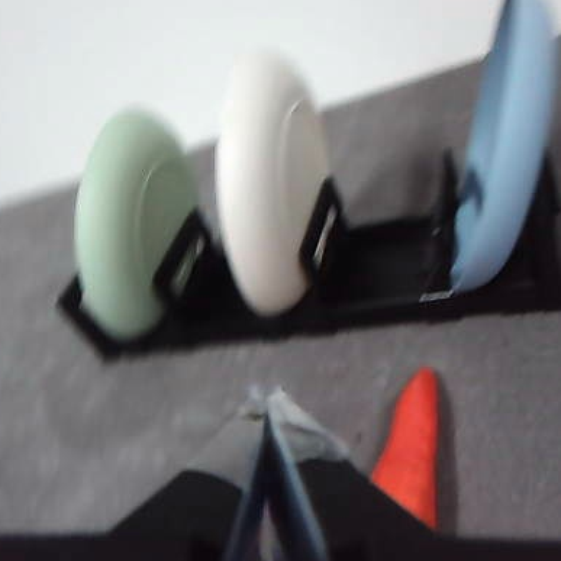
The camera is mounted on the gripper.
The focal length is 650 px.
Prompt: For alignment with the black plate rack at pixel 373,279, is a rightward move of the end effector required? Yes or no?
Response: Yes

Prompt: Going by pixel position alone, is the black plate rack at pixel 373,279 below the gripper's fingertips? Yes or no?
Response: No

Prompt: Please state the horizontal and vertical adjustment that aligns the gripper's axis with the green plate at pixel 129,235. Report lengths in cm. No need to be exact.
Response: 10 left; 7 down

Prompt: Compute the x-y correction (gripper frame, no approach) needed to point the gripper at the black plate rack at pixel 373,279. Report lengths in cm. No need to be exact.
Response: 9 right; 11 down

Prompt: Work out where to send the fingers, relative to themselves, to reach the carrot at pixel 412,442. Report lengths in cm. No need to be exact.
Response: 8 right; 14 down; 19 forward

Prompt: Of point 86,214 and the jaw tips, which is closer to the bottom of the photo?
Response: The jaw tips

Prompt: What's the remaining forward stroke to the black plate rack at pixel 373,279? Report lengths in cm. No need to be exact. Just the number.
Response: 38

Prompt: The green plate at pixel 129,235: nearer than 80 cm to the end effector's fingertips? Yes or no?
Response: Yes

